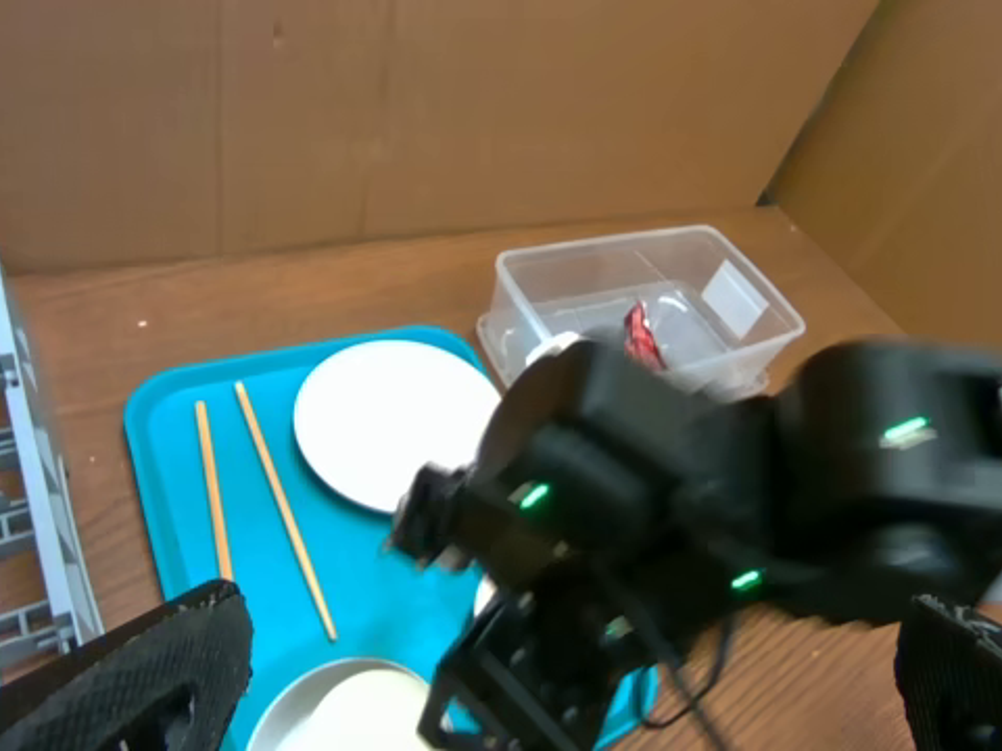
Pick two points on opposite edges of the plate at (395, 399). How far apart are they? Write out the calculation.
Physical size ≈ 17.7 cm
Edges: (309, 466), (470, 365)
Size in pixels = √((470 - 309)² + (466 - 365)²) = 190 px
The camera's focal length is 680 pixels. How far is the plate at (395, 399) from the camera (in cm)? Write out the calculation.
Depth = focal length · physical size / size in pixels = 680 · 17.7 / 190 = 63.3 cm
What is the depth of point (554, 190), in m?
0.858
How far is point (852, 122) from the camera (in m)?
1.001
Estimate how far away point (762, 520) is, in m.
0.219
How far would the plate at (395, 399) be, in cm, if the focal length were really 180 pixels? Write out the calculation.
Depth = focal length · physical size / size in pixels = 180 · 17.7 / 190 = 16.8 cm
